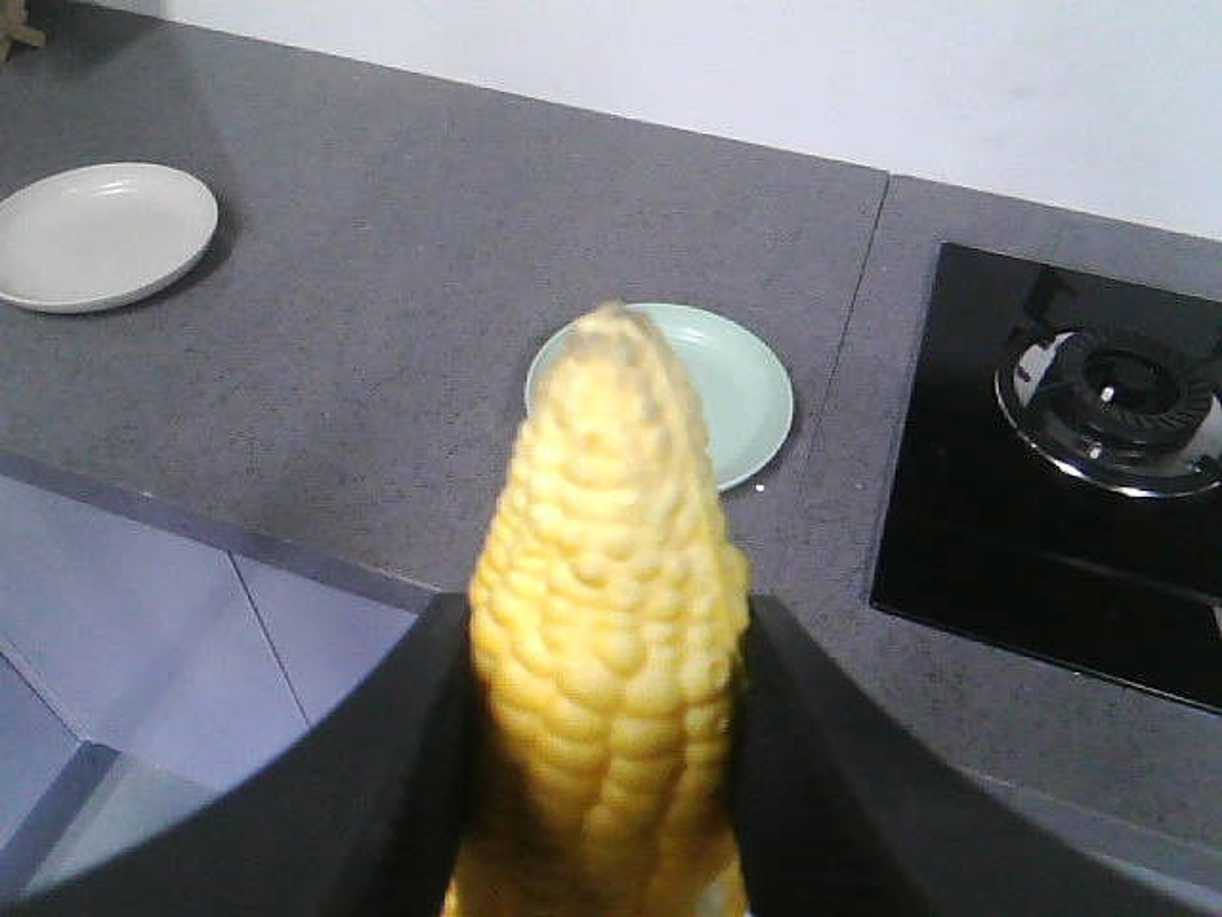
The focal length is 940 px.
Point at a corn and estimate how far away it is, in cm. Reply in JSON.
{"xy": [608, 587], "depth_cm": 10.0}
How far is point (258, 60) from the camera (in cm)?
107.6
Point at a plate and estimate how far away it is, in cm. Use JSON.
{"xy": [96, 237], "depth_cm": 84.6}
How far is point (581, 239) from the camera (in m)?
0.866
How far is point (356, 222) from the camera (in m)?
0.876
